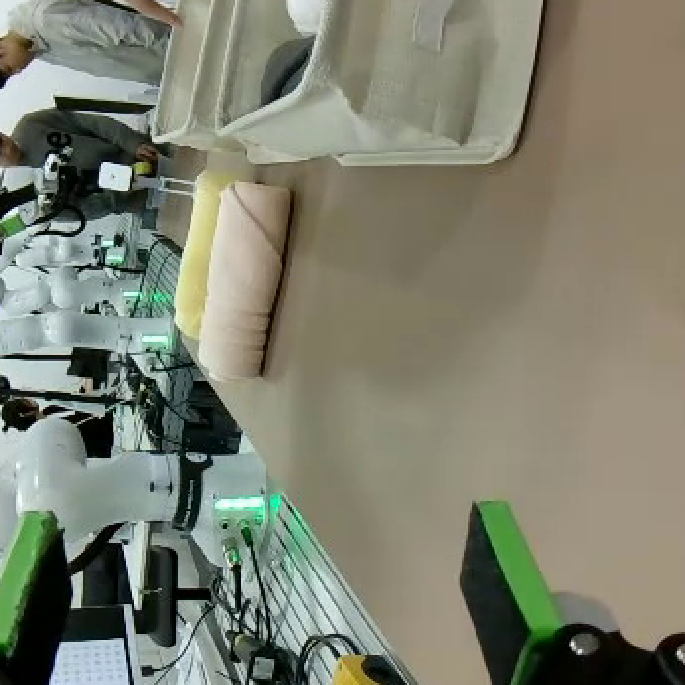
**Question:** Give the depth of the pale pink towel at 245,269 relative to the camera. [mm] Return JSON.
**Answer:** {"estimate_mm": 734}

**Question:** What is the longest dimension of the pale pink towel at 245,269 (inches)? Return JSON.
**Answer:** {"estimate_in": 8.3}

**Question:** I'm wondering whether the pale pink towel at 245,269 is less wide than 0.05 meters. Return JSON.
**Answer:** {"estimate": false}

